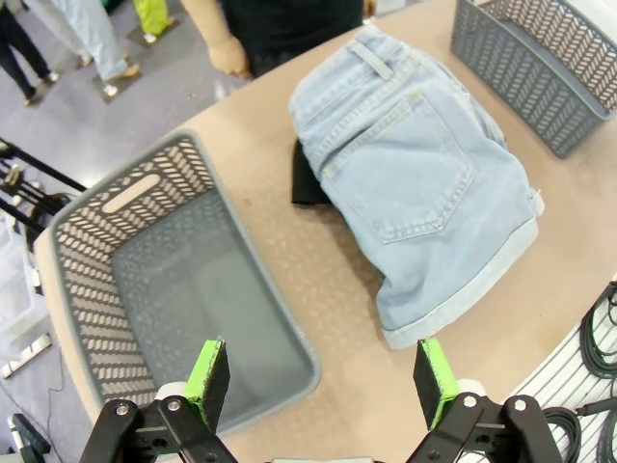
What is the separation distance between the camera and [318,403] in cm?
37.3

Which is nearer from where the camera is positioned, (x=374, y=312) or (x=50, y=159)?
(x=374, y=312)

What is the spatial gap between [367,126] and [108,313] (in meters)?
0.376

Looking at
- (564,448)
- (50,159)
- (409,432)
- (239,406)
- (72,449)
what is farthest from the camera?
(50,159)

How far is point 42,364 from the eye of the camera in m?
1.283

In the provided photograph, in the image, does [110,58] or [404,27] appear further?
[110,58]

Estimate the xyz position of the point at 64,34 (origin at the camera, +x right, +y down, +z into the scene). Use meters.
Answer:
(-1.624, -1.304, 1.647)

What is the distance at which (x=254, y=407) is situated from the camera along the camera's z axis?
373 millimetres

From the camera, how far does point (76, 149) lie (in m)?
1.684

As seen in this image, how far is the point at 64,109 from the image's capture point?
6.016 feet

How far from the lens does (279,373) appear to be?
1.263 feet

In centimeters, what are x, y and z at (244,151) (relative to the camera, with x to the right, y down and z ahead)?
(-9.2, -11.3, 49.3)

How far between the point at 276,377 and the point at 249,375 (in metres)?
0.033

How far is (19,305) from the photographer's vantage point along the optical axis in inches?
54.67

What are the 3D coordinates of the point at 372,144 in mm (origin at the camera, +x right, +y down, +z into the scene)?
(65, -85, 338)

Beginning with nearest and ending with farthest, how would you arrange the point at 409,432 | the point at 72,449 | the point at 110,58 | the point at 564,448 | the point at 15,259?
1. the point at 409,432
2. the point at 564,448
3. the point at 72,449
4. the point at 15,259
5. the point at 110,58

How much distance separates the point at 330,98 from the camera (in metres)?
0.348

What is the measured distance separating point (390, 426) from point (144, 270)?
37.7 centimetres

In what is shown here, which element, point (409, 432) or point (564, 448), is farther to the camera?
point (564, 448)

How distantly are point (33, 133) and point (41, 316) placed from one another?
4.357 feet

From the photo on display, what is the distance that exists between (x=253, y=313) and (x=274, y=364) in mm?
67

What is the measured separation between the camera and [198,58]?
5.785 ft

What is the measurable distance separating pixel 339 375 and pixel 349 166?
23.6 cm
